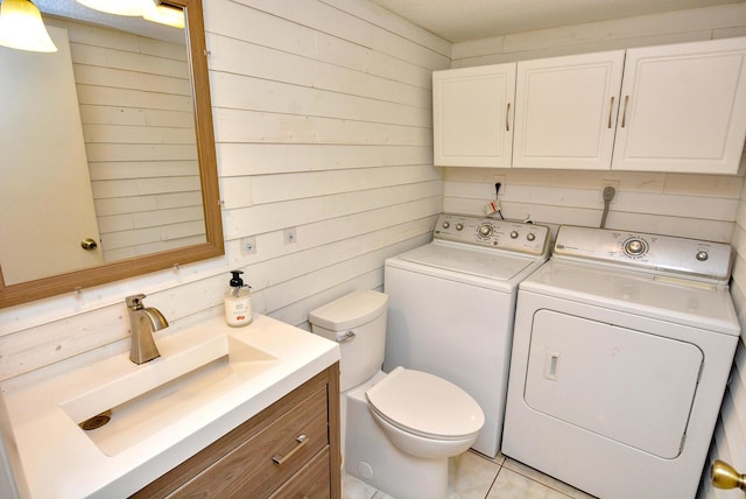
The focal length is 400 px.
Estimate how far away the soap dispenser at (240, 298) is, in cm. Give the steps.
Edge pixels: (236, 269), (239, 327)
Real span ≈ 19.9 cm
Span in pixels = √((239 - 236)² + (327 - 269)²) = 58 px
Distance = focal length × real span / span in pixels = 400 × 19.9 / 58 = 137.2 cm
